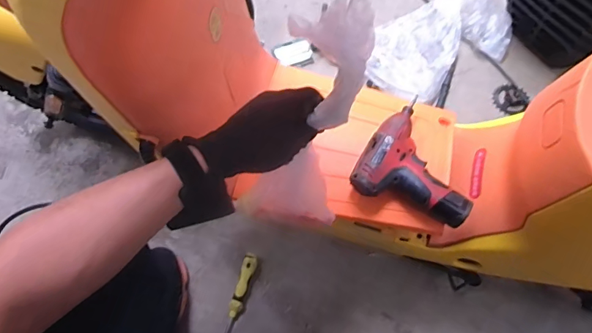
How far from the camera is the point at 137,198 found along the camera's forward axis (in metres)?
0.358

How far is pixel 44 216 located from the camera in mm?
330

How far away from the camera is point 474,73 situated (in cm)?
107.4

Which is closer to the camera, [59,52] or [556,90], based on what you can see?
[59,52]

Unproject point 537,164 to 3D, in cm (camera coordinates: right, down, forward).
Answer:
(30.3, -0.2, 55.6)

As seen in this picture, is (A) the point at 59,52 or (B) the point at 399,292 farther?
(B) the point at 399,292

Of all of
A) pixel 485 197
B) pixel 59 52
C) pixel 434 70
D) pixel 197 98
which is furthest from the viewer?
pixel 434 70

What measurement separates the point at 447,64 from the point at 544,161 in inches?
22.34

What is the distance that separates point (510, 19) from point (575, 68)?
2.033 feet

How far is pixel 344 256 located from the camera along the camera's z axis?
0.889 meters

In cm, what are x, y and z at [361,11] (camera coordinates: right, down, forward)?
(5.6, -13.3, 37.4)

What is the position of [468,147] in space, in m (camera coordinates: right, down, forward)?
(0.289, -0.031, 0.739)

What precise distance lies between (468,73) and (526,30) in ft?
0.524

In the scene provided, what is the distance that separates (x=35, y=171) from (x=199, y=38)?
652 mm

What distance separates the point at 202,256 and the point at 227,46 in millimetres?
458

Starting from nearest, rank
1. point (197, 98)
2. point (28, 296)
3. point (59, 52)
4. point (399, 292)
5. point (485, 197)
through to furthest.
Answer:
point (28, 296)
point (59, 52)
point (197, 98)
point (485, 197)
point (399, 292)

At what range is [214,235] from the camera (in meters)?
0.885

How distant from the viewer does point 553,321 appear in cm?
85.5

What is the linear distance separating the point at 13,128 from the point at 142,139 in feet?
2.077

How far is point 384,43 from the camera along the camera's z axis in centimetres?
108.9

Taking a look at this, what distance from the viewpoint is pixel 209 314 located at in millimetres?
833

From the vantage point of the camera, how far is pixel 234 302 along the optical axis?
0.820m

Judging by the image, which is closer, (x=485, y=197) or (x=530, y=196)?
(x=530, y=196)
